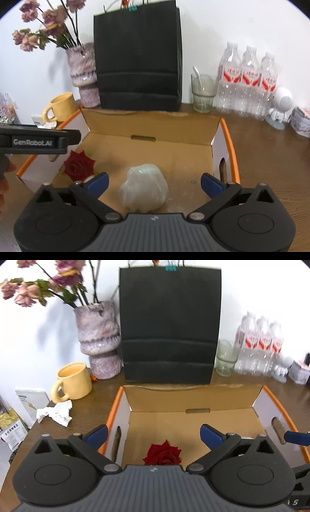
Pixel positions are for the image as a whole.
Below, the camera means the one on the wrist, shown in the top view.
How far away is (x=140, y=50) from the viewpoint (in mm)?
324

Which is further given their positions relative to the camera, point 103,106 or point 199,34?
point 103,106

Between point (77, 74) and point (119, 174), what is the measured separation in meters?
0.377

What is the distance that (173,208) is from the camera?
201 millimetres

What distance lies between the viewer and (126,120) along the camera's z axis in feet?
1.032

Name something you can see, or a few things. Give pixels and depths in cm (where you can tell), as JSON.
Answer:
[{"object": "open cardboard box", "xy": [151, 124], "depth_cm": 30.4}, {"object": "white figurine", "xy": [281, 108]}, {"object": "glass", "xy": [203, 93]}, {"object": "crumpled iridescent plastic wrap", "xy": [144, 189]}]

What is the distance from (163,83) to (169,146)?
173 millimetres

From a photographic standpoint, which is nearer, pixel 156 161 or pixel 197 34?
pixel 156 161

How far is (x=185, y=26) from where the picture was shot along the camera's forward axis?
33.5cm

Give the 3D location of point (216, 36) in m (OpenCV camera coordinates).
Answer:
(0.185, -0.312, 0.328)

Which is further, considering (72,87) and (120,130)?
(72,87)

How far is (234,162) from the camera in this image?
0.559ft

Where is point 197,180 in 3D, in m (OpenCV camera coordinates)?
(0.074, 0.072, 0.238)

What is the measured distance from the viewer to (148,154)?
0.973ft

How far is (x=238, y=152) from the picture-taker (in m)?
0.287

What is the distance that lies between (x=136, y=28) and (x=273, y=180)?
47.9 cm

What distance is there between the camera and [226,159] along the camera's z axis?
0.646 ft

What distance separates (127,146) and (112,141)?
0.044 m
